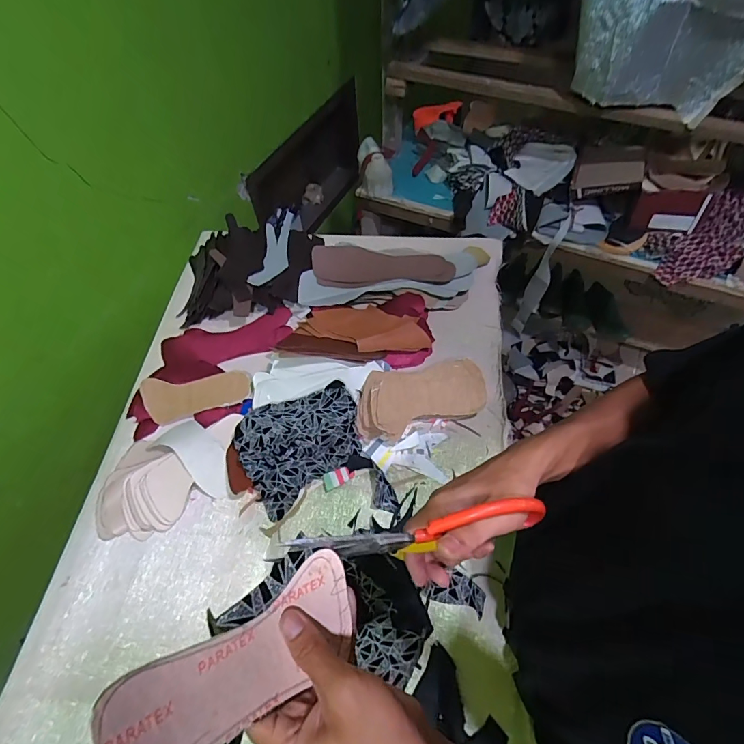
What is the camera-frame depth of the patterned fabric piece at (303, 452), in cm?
60.1
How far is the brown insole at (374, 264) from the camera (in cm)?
77.0
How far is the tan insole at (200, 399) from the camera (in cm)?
66.3
